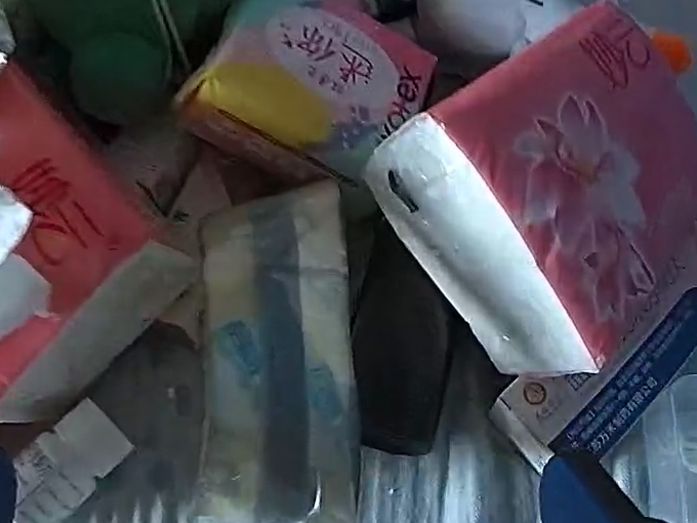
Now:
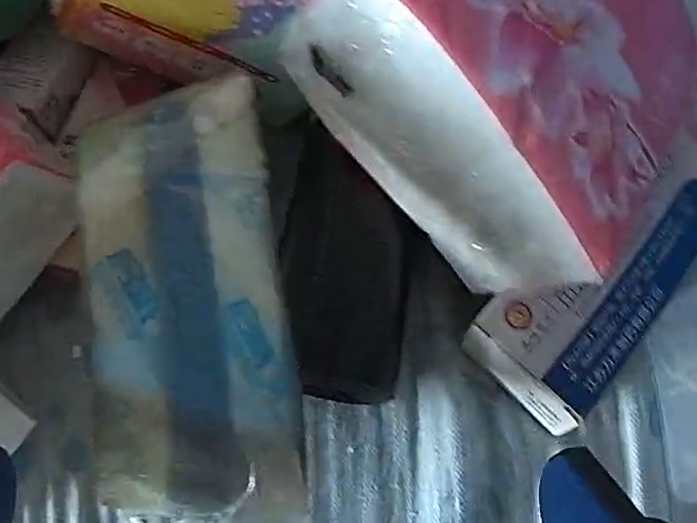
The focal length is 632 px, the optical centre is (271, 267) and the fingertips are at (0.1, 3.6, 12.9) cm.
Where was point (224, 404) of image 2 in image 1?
[303, 444]
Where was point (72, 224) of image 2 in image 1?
[182, 290]
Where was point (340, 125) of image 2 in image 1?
[406, 233]
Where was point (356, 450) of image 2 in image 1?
[395, 492]
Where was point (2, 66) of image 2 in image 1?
[123, 144]
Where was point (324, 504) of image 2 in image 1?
out of view
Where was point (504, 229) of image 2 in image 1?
[526, 327]
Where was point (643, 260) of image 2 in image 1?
[642, 355]
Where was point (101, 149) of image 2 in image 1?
[219, 236]
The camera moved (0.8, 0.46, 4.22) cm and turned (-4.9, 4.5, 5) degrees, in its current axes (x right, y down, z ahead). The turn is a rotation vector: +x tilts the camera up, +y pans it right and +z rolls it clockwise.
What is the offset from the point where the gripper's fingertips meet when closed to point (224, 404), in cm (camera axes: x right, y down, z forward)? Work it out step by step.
In image 1: (303, 444)
Lens distortion: small
With the camera's turn undone = (303, 444) rotated by (4.9, -4.5, -5) degrees = (266, 386)
Shift in x = 266 - 224 = 42 px
Pixels from centre = 266 - 271 = -5 px
Depth = (focal length × move right - pixels from centre × move ahead) / shift = (632 × 0.8 - (-5) × 4.22) / 42 = (505.6 - (-21.1)) / 42 = 526.7 / 42 = 12.5 cm
Right of the camera = (x - centre x) × depth / focal length = (224 - 271) × 12.5 / 632 = -0.9 cm
Down from the camera = (y - centre y) × depth / focal length = (404 - 267) × 12.5 / 632 = 2.7 cm
Offset = (right, down, depth) - fingertips = (-0.9, 2.7, 12.5) - (0.1, 3.6, 12.9) = (-1.0, -0.9, -0.4) cm
Between the fingers? yes
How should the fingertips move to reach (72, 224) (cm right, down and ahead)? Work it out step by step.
In image 1: (182, 290)
Lens distortion: too large to triangulate
Estimated depth ≈ 16.9 cm
Right of the camera ≈ -5.5 cm
Down from the camera ≈ -1.2 cm
Offset = (right, down, depth) - fingertips = (-5.5, -1.2, 16.9) - (0.1, 3.6, 12.9) = (-5.6, -4.8, 4.0) cm
Between the fingers? no
